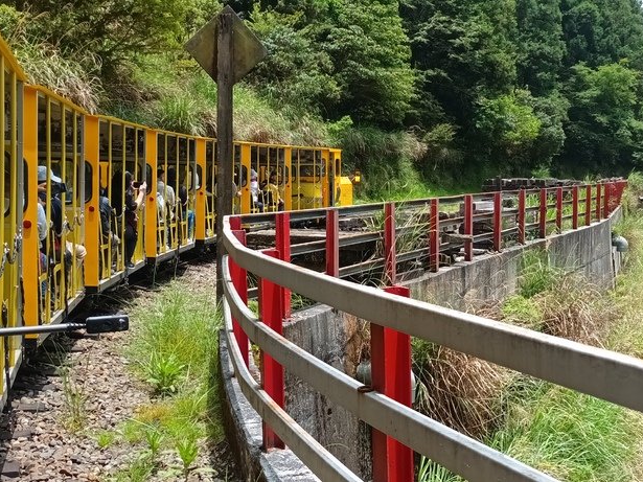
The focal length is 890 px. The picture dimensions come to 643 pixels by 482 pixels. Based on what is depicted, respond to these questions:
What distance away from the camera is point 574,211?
1559 cm

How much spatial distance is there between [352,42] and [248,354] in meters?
33.6

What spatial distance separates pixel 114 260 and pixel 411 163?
32.5 m

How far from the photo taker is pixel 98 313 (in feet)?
31.7

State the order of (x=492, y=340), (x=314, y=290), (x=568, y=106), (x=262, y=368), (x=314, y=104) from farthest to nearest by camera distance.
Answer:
(x=568, y=106)
(x=314, y=104)
(x=262, y=368)
(x=314, y=290)
(x=492, y=340)

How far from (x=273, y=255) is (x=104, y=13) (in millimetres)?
14437

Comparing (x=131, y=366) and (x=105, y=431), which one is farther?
(x=131, y=366)

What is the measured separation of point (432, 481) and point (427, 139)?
41.1m

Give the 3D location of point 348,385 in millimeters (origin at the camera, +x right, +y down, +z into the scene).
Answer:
(86, 452, 2784)

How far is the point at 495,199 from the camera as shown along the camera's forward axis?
456 inches

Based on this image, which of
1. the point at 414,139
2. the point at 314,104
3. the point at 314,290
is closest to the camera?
the point at 314,290

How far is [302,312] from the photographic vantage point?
671 centimetres

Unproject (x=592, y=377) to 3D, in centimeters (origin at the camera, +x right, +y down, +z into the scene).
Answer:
(51, 26, 165)

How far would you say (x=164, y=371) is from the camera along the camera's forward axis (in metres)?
6.46

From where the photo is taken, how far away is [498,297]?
10846 millimetres

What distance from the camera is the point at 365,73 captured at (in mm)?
37828

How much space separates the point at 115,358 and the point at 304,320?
202 cm

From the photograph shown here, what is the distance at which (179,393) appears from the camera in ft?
20.7

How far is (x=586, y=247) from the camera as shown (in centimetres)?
1565

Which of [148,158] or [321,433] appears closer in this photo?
[321,433]

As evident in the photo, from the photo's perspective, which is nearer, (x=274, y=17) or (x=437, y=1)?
(x=274, y=17)

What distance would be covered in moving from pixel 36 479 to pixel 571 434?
3273mm

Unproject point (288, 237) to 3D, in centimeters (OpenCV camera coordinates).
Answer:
(-24, -2, 650)
